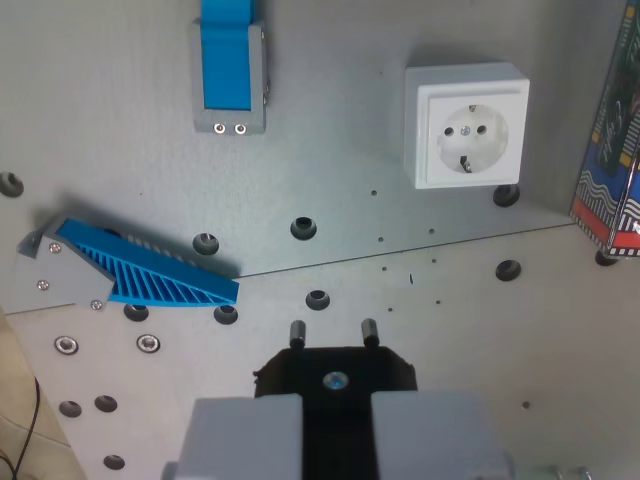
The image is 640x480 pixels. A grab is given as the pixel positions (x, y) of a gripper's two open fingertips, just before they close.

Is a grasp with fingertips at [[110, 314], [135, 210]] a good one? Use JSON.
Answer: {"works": true}

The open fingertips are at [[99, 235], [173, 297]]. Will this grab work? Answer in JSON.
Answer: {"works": false, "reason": "finger_hits_object"}

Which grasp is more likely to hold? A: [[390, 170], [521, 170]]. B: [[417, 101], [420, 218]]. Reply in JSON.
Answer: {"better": "A", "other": "finger_hits_object"}

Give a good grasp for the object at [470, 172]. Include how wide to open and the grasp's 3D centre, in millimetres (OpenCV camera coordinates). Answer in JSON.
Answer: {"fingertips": [[391, 127], [529, 118]], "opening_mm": 83, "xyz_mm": [83, -74, 369]}

